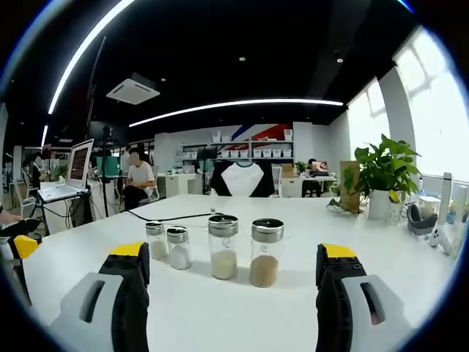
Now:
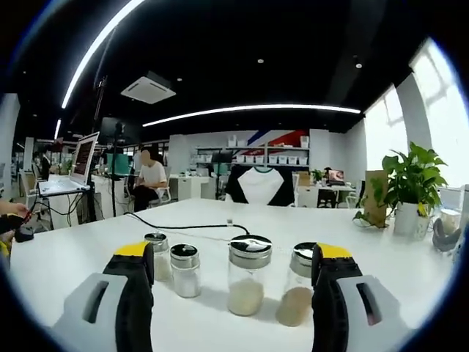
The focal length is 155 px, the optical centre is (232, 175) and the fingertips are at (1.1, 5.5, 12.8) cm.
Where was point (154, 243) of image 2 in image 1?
[153, 228]
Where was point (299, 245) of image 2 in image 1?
[260, 221]
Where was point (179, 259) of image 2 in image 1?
[173, 235]
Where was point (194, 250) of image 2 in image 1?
[184, 230]
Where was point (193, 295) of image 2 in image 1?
[184, 266]
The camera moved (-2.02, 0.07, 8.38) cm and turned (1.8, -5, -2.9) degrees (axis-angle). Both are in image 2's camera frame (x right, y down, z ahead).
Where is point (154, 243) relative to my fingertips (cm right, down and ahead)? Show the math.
Same point in image 1: (153, 228)
Lens distortion: too large to triangulate
Depth by eye: about 22.0 cm
Right of the camera: about -13.3 cm
Down from the camera: about 11.4 cm
From the fingertips = (right, down, depth) - fingertips = (-13.3, 11.4, 22.0) - (1.1, 5.5, 12.8) = (-14.4, 5.9, 9.2) cm
Between the fingers? no
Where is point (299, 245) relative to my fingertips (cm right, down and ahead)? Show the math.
Same point in image 1: (260, 221)
Lens distortion: too large to triangulate
Depth by eye: about 16.5 cm
Right of the camera: about 8.2 cm
Down from the camera: about 8.6 cm
From the fingertips = (right, down, depth) - fingertips = (8.2, 8.6, 16.5) - (1.1, 5.5, 12.8) = (7.1, 3.1, 3.7) cm
Between the fingers? no
